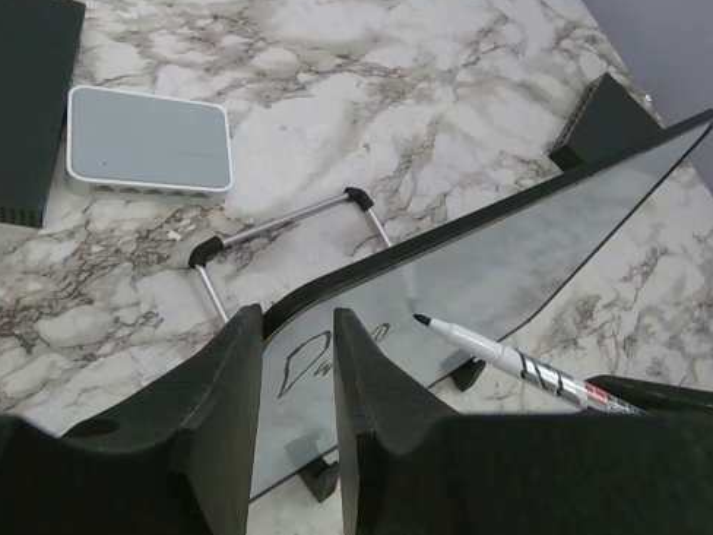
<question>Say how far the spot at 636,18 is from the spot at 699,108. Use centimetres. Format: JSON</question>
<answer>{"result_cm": 14.1}</answer>
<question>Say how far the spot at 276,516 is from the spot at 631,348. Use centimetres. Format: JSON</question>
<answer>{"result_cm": 37.3}</answer>
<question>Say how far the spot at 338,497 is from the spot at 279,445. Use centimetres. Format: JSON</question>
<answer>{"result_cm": 11.9}</answer>
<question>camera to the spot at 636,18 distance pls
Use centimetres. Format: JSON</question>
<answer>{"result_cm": 74.4}</answer>
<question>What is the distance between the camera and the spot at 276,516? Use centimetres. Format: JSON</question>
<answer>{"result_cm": 33.7}</answer>
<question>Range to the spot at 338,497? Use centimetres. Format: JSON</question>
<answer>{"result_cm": 35.9}</answer>
